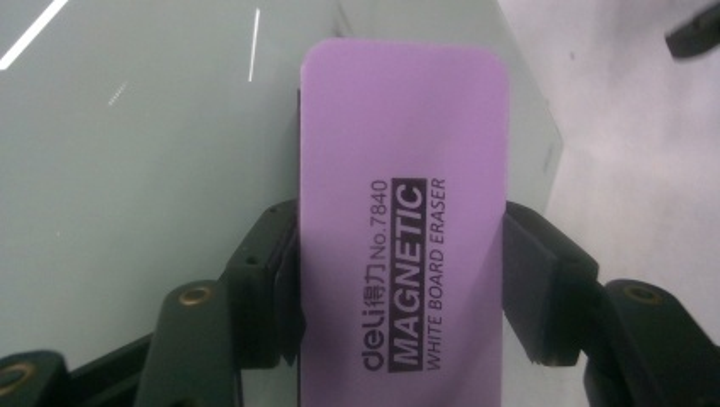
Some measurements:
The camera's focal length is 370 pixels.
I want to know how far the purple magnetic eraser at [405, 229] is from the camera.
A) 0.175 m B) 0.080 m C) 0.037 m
B
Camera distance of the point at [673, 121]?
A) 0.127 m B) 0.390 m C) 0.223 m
C
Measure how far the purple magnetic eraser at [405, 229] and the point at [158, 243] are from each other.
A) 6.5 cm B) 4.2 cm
A
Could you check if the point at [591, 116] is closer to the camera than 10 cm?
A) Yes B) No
B
